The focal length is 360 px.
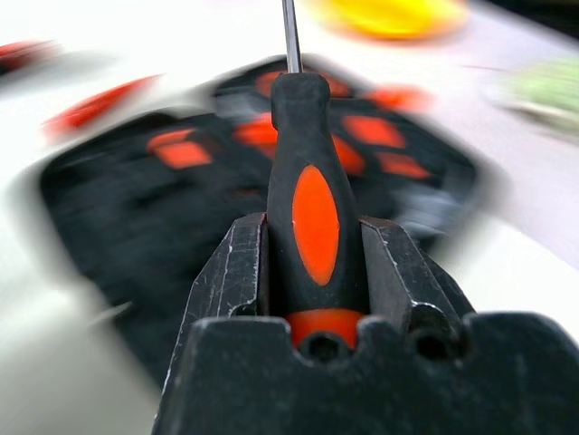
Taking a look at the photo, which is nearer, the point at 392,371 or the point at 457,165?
the point at 392,371

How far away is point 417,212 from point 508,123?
0.657 feet

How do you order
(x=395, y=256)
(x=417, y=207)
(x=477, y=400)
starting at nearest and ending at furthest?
(x=477, y=400)
(x=395, y=256)
(x=417, y=207)

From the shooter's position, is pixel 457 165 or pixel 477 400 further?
pixel 457 165

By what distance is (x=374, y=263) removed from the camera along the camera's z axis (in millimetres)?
83

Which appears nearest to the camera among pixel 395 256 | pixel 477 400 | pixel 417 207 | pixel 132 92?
pixel 477 400

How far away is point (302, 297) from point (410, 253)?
25 mm

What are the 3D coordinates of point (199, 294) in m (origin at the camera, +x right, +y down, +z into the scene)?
(-0.017, 0.016, 0.071)

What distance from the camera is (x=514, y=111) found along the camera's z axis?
1.184 ft

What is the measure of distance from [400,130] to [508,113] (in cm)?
15.3

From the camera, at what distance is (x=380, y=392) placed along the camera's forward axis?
0.168ft

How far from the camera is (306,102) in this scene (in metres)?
0.115

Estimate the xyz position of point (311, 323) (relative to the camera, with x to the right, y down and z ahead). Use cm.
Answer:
(0.6, 2.3, 7.6)

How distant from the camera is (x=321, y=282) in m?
0.082

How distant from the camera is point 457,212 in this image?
0.816 feet

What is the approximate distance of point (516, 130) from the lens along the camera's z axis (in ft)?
1.166

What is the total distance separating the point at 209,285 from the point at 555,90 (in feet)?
1.349

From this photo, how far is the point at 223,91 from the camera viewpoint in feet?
1.093

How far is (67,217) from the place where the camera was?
24.4 cm

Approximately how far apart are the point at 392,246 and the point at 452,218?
192mm

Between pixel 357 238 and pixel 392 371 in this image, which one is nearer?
pixel 392 371

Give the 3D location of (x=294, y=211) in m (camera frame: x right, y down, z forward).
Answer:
(0.002, -0.001, 0.092)

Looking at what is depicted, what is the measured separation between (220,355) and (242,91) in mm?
313
